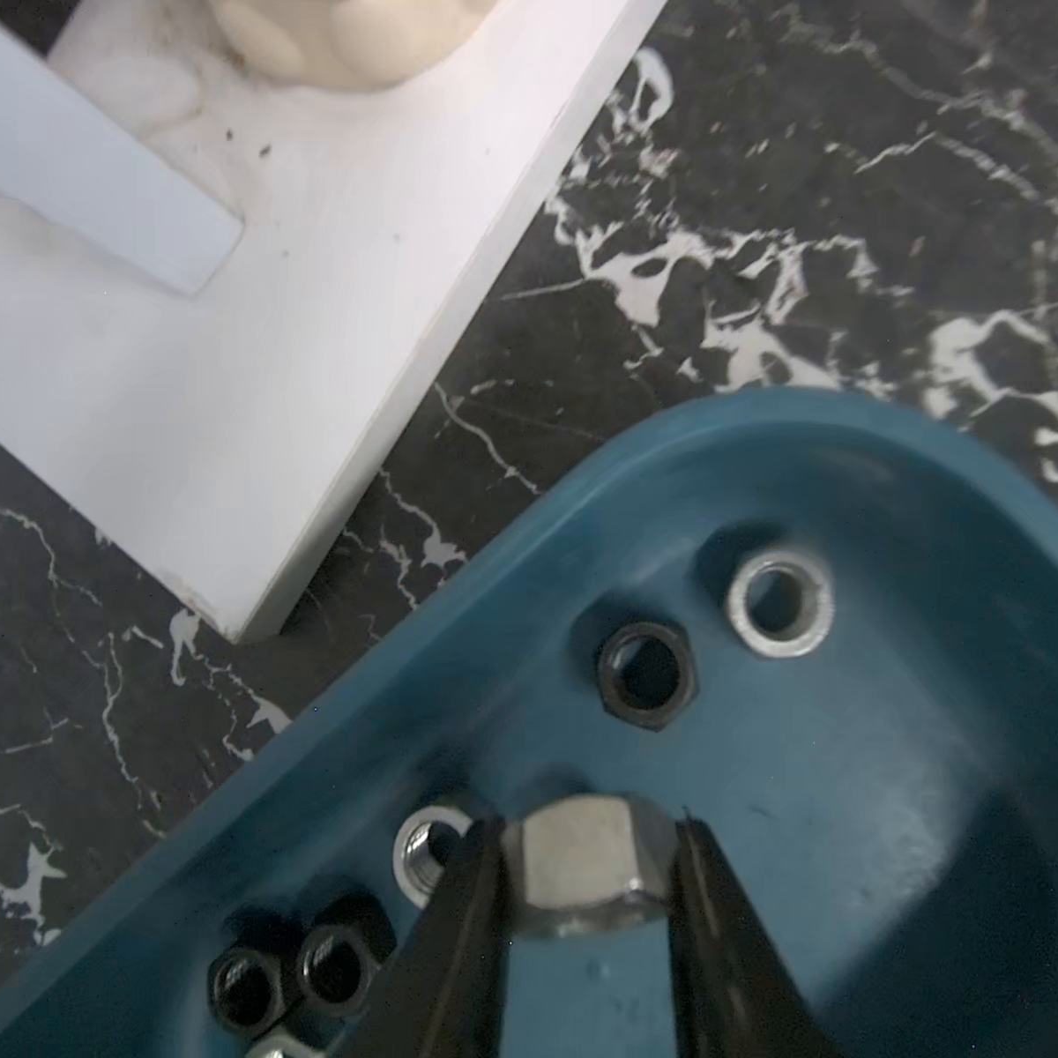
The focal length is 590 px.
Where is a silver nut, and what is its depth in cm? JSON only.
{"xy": [582, 870], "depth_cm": 7.9}
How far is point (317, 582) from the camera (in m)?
0.17
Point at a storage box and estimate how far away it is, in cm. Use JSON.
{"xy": [957, 685], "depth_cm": 14.2}
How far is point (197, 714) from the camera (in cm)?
17.2
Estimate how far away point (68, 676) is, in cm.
17.9
